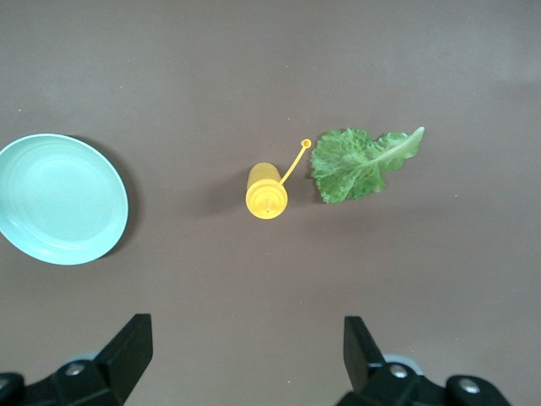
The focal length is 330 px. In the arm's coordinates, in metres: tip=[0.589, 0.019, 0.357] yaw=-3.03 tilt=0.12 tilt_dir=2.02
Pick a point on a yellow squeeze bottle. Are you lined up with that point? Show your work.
Yellow squeeze bottle: at (265, 194)
Spot straight below the gripper: (253, 214)
Offset right in the picture ≈ 0.015 m
Offset up in the picture ≈ 0.024 m
Picture right, in the arm's axes = (cos(yaw), sin(yaw)) = (cos(-3.03), sin(-3.03)) = (-0.994, -0.111)
Picture up, in the arm's axes = (-sin(yaw), cos(yaw)) = (0.111, -0.994)
Move = offset right · picture right + offset up · picture up = 0.015 · (-0.994, -0.111) + 0.024 · (0.111, -0.994) = (-0.012, -0.026) m
New position = tip + move = (0.589, 0.019) + (-0.012, -0.026) = (0.577, -0.007) m
Distance to move = √((-0.012)² + (-0.026)²) = 0.029 m
Lined up (within 0.02 m)? 0.029 ≥ 0.02, so no
